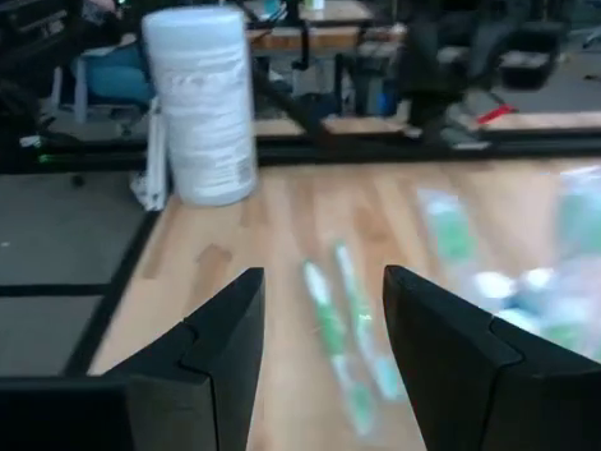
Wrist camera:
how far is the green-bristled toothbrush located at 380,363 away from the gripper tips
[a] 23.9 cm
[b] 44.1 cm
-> a
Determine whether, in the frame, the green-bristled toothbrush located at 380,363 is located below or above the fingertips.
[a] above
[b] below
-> b
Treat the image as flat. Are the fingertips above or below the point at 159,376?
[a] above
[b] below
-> a
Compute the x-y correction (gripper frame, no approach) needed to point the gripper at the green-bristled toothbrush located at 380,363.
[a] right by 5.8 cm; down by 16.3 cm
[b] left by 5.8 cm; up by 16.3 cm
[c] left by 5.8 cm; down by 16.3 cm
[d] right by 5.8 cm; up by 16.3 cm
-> a
